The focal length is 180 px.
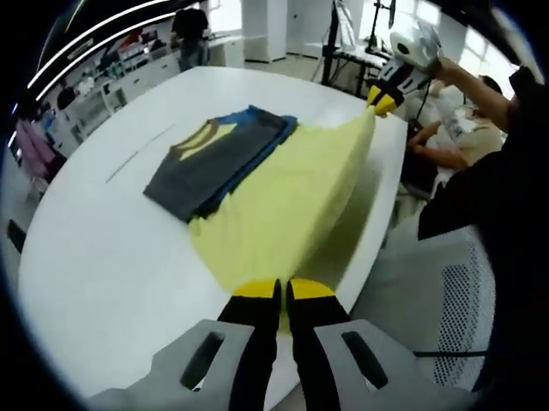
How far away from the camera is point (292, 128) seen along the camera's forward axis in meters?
0.378

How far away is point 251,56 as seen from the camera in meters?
3.063

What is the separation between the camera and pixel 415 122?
1.097 metres

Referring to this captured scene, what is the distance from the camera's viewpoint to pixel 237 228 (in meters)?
0.253

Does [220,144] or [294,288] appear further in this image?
[220,144]

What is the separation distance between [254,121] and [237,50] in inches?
117.35

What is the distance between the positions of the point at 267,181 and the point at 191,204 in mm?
130

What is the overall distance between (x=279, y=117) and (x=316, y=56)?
4.885 m

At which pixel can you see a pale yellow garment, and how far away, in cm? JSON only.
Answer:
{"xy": [292, 197], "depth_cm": 28.5}

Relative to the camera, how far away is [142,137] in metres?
0.395

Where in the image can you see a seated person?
(450, 128)

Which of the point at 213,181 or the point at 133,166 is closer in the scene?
the point at 213,181

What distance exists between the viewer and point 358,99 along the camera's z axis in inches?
21.05

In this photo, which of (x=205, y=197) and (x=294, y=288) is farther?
(x=205, y=197)

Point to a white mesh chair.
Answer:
(455, 360)

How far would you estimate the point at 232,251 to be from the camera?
0.235 m

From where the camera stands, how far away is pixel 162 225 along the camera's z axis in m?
0.255

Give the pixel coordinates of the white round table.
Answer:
(94, 257)

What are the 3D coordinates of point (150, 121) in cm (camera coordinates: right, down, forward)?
(-43.9, -26.7, 44.6)

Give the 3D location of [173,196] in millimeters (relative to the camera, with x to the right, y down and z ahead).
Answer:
(-189, -8, 278)

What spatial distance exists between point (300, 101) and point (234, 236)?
442mm
